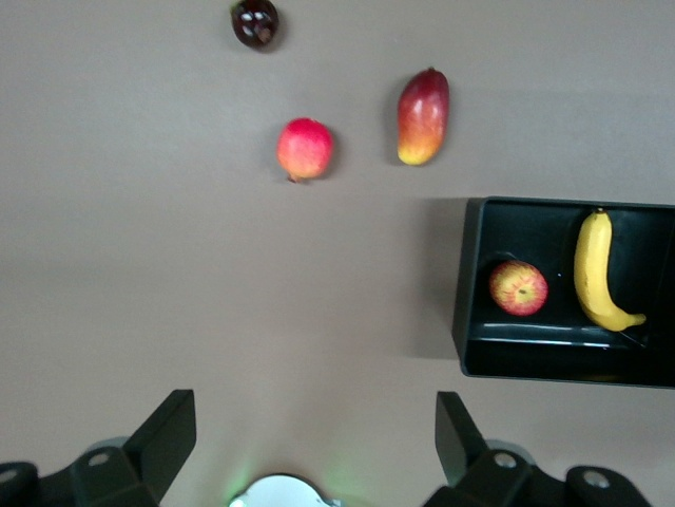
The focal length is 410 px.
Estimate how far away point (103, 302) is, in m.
0.66
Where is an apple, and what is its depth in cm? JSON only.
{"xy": [519, 287], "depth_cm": 55.2}
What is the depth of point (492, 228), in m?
0.60
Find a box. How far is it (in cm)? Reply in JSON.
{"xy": [554, 343], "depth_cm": 63.8}
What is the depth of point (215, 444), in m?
0.71
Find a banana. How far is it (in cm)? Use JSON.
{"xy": [594, 243], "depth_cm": 56.2}
